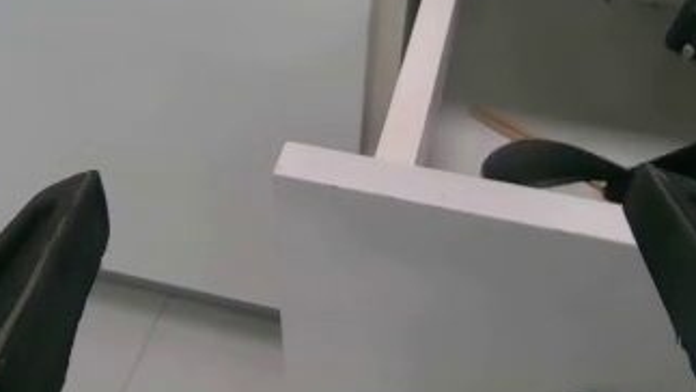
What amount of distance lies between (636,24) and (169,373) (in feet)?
2.030

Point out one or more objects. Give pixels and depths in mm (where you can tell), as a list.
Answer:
- spoon (548, 164)
- drawer (365, 238): 266 mm

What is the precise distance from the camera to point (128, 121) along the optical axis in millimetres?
581

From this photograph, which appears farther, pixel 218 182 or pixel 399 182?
pixel 218 182

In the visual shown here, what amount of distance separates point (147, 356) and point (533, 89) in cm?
53.8

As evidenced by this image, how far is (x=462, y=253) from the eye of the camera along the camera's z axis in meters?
0.261

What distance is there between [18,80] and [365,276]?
42.2 centimetres

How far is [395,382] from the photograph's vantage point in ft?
1.162

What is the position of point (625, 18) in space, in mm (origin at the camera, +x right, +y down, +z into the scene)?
(252, -161, 654)

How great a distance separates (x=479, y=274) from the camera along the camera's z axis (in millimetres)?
269

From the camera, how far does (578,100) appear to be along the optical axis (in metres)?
0.583

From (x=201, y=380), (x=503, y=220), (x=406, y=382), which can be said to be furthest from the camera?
(x=201, y=380)

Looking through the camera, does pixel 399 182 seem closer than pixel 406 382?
Yes

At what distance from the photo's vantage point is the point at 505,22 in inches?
25.43

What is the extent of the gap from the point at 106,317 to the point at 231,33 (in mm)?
502

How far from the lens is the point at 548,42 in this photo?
24.84 inches

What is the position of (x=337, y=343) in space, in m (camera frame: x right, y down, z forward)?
(-0.006, 0.071, 0.335)

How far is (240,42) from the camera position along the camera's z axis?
19.61 inches
